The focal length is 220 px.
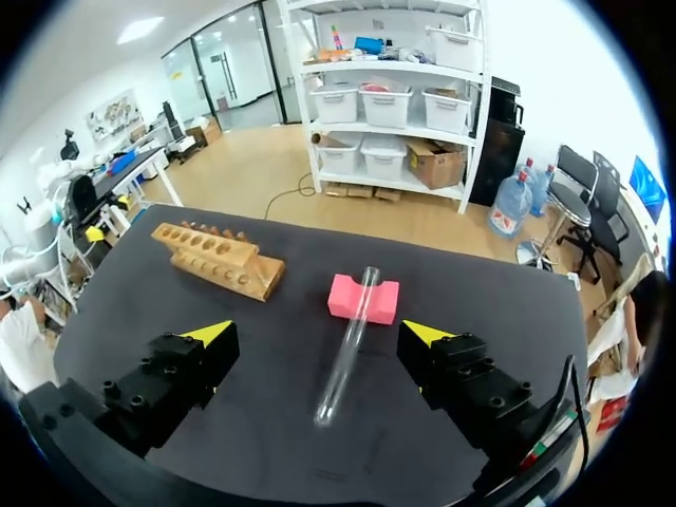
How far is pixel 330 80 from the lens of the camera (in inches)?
56.94

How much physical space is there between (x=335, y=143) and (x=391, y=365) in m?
1.566

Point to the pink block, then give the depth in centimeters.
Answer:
(383, 303), 24.3 centimeters

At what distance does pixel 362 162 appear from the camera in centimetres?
161.0

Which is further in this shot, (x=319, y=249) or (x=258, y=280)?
(x=319, y=249)

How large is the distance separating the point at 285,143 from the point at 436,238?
2.235 metres

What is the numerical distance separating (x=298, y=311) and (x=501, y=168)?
5.532ft

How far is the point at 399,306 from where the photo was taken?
27.6 centimetres

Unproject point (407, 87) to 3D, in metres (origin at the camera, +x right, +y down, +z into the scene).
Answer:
(0.455, -0.871, 0.935)

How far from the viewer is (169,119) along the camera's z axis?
2631mm

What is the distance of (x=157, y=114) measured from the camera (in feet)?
9.942

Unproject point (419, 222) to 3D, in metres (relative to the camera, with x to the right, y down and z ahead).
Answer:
(0.654, -0.160, 1.427)

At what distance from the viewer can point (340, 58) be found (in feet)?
3.241

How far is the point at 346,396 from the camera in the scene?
20.8cm

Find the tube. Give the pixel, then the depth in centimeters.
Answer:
(348, 344), 24.6 centimeters

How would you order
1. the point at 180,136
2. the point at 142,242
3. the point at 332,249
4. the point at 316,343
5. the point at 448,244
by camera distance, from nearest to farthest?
1. the point at 316,343
2. the point at 332,249
3. the point at 142,242
4. the point at 448,244
5. the point at 180,136

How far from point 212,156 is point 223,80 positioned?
1.933m

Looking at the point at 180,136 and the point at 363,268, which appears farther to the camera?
the point at 180,136

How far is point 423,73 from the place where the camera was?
1.143 m
